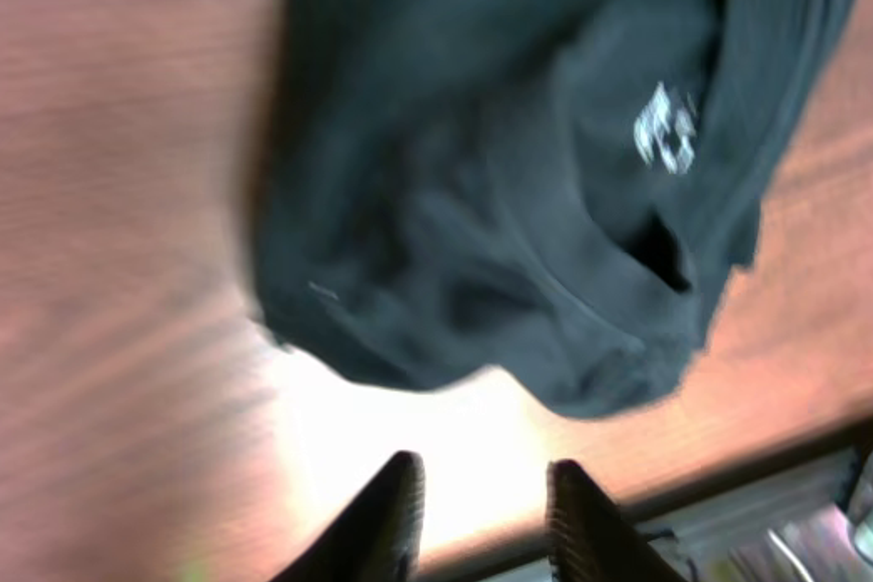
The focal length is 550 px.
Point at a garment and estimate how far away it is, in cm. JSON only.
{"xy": [510, 224], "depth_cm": 15.1}
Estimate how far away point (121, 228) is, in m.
0.171
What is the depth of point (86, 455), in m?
0.207
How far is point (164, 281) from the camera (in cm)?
18.3
